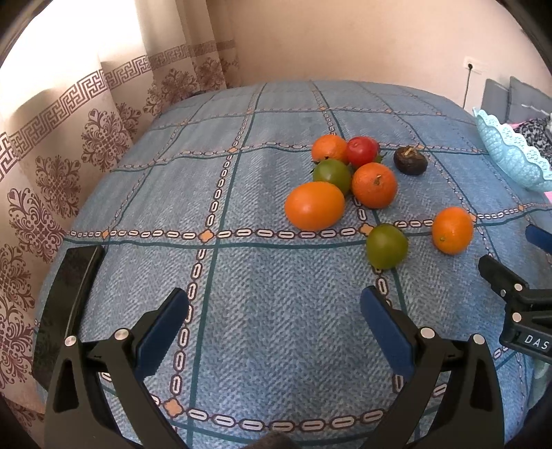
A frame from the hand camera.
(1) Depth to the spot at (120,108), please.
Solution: ~35.9 cm.
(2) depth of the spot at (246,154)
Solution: ~23.2 cm.
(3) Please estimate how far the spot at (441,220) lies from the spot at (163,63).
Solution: ~74.5 cm.
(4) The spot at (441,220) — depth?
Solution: ~12.1 cm.
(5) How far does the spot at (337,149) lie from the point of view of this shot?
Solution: ~17.4 cm.
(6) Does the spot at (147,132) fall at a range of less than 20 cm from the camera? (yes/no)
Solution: No.
